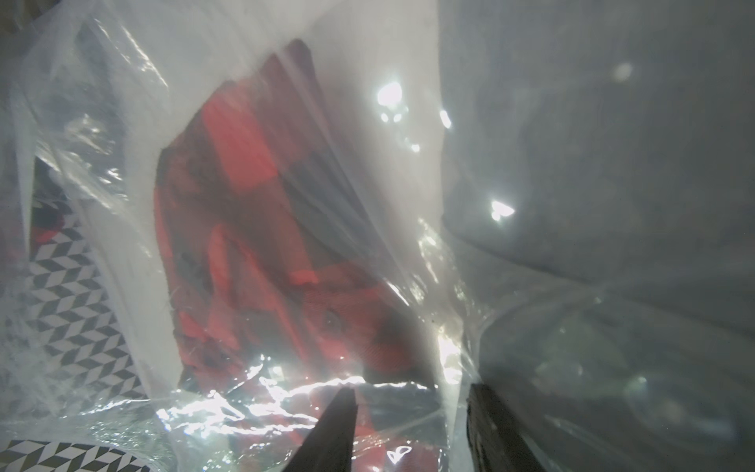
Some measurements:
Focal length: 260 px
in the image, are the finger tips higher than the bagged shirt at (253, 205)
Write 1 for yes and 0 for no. 0
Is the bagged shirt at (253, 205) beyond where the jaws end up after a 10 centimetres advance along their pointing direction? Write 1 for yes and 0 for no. 0
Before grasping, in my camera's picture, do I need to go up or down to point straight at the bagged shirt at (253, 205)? up
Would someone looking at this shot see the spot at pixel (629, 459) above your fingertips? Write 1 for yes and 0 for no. 0
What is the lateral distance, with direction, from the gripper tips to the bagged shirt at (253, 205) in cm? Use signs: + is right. -6.0
